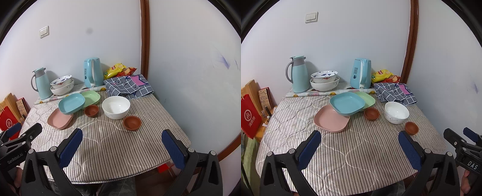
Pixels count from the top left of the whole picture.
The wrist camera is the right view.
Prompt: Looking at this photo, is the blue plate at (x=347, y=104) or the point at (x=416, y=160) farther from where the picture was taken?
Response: It's the blue plate at (x=347, y=104).

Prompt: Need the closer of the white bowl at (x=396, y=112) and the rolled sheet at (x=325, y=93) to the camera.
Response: The nearer one is the white bowl.

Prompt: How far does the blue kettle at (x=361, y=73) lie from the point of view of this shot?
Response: 54.4 cm from the camera.

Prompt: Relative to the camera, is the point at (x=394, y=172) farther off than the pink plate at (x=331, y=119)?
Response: No

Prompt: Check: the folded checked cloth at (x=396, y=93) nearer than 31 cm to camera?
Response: No

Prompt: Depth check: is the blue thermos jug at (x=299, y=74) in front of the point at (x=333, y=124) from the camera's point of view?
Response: No

